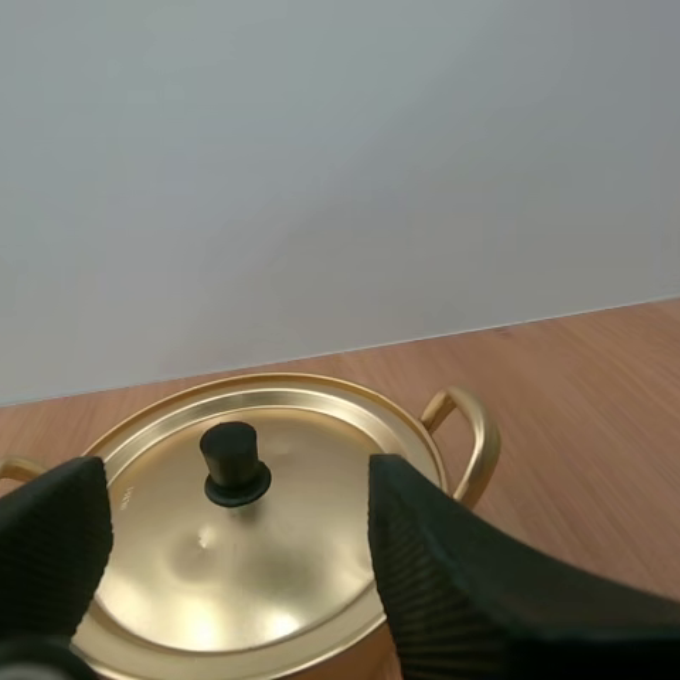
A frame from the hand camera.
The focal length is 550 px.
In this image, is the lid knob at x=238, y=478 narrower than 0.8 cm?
no
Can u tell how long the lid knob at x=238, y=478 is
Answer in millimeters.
32 mm
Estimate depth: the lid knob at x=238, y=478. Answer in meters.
0.213 m
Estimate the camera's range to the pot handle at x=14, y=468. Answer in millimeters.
234 mm
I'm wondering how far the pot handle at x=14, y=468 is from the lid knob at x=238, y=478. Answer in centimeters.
10.0 cm
